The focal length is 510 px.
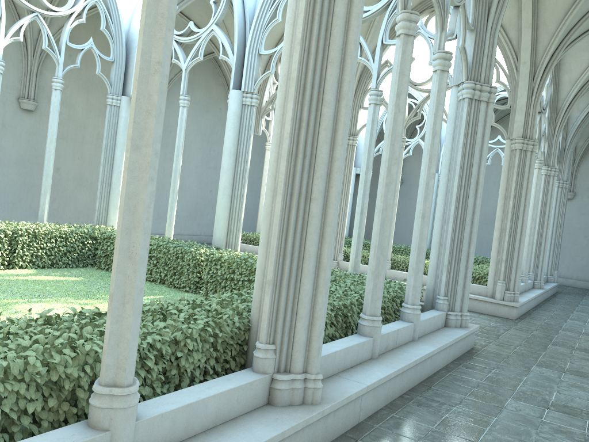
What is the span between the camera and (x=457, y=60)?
7964 millimetres

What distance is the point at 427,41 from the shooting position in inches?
327

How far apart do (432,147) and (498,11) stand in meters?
2.91

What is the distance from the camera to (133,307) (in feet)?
8.74

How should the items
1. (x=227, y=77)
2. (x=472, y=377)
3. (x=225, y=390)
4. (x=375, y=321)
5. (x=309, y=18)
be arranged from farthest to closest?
(x=227, y=77) → (x=472, y=377) → (x=375, y=321) → (x=309, y=18) → (x=225, y=390)

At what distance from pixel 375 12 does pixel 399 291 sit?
487cm

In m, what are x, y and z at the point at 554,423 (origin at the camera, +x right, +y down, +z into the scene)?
(2.64, 2.05, 5.18)

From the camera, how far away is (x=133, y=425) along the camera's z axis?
2709 millimetres

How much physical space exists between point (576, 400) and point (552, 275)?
45.4 ft

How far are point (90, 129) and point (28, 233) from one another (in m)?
7.53

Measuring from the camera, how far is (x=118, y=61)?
12.2 meters

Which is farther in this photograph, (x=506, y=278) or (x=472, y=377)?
(x=506, y=278)

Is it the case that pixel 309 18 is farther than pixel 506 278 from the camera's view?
No

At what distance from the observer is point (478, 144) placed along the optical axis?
7750 millimetres

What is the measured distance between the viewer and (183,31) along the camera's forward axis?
445 inches

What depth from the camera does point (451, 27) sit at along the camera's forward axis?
692cm

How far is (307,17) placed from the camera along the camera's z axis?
150 inches

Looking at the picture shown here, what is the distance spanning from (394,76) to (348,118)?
1843 millimetres

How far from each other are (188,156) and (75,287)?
12241 mm

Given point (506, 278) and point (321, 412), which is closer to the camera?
point (321, 412)

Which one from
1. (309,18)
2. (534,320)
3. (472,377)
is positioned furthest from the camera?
(534,320)

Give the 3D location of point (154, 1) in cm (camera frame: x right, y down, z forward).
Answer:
(-72, -113, 262)

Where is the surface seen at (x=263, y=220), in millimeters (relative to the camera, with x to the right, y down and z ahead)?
(-257, -2, 4180)
